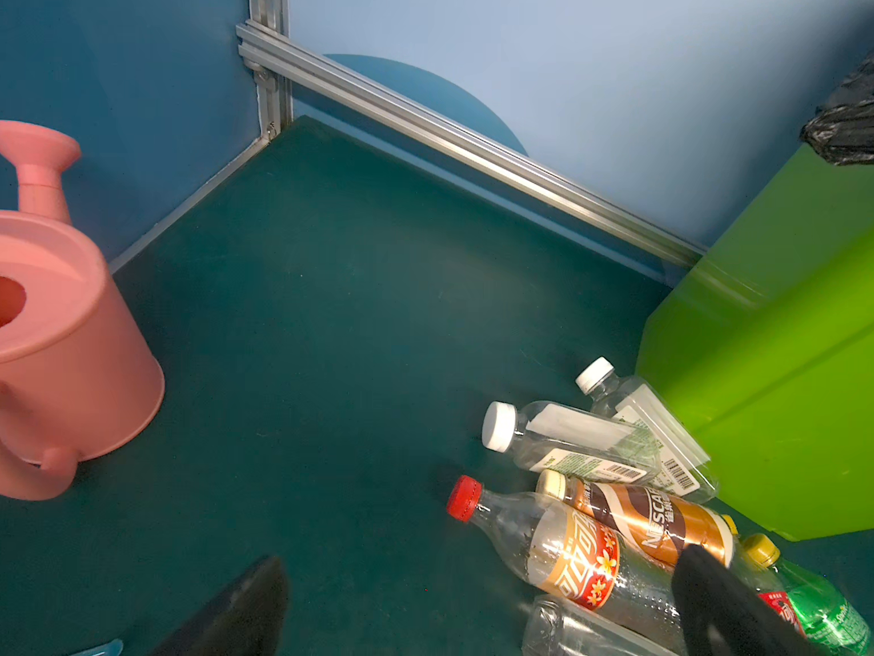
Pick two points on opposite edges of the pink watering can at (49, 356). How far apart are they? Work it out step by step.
Real size ≈ 21.3 cm
Edges: (49, 129), (49, 498)
Size in pixels = 498 - 129 = 369 px
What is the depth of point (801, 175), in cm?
34.6
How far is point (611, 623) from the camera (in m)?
0.251
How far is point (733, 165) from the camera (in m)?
0.484
